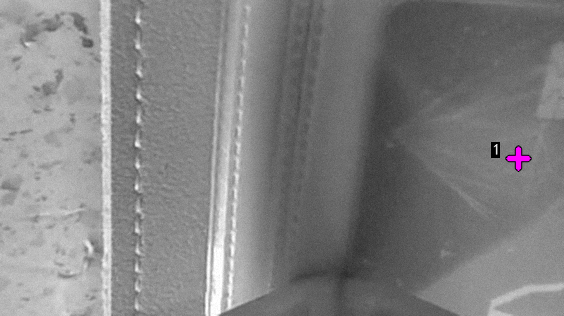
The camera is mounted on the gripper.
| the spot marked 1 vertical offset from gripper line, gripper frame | up: 0.017 meters |
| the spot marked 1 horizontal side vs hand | right |
